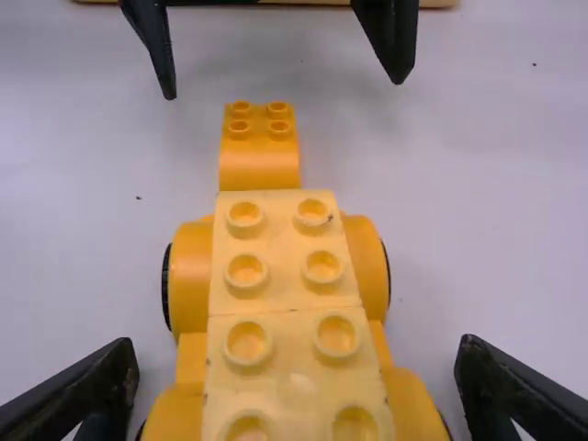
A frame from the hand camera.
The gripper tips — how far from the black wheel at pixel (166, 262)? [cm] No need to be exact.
4
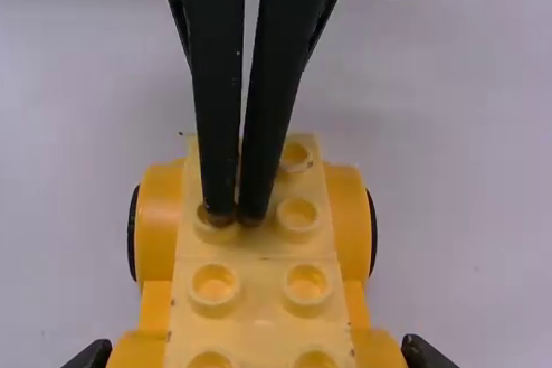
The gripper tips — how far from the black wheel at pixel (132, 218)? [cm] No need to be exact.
5
